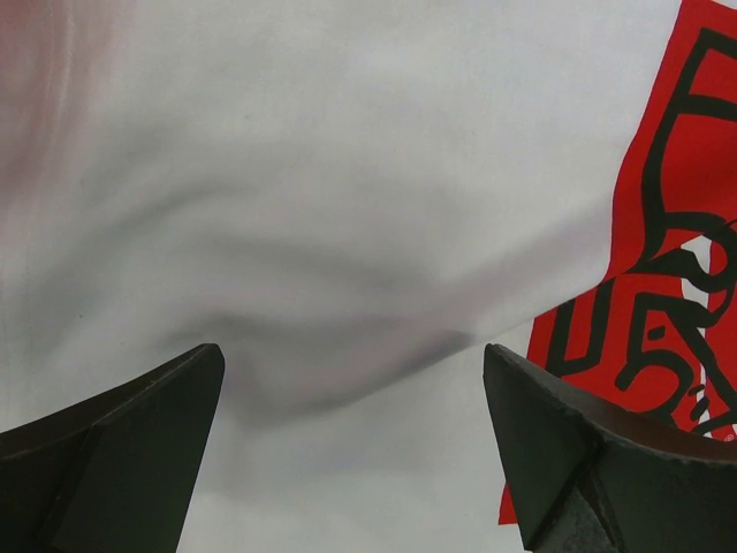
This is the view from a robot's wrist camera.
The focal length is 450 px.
Prompt: Which is nearer to us in this shot, the surface at [183, 427] or the surface at [709, 113]?
Response: It looks like the surface at [183, 427] is nearer.

Prompt: Is the surface at [369, 126] less than 300 millimeters away from where the picture was taken?
Response: Yes.

Prompt: Please compare the surface at [631, 530] and the surface at [219, 519] and say which is nearer to the camera.
Response: The surface at [631, 530] is nearer.

Prompt: How far does the surface at [675, 42] lie from the point of view of this shot, in millimetres? No need to be exact.
Response: I'd estimate 168 millimeters.

Prompt: Guess how far the surface at [453, 42] is from the lens. I need it in millimetres. No need to be exact.
Response: Close to 153 millimeters.

